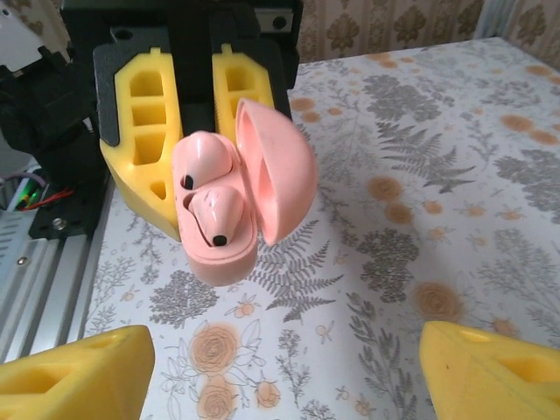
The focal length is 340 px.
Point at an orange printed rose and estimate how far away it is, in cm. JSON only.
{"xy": [214, 345], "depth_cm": 28.3}
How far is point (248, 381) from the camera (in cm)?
26.2
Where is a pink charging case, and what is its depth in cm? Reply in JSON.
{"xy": [273, 174], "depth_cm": 8.3}
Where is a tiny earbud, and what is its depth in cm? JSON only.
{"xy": [216, 207], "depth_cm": 8.5}
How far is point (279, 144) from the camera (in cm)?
8.8
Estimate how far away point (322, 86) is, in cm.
57.5
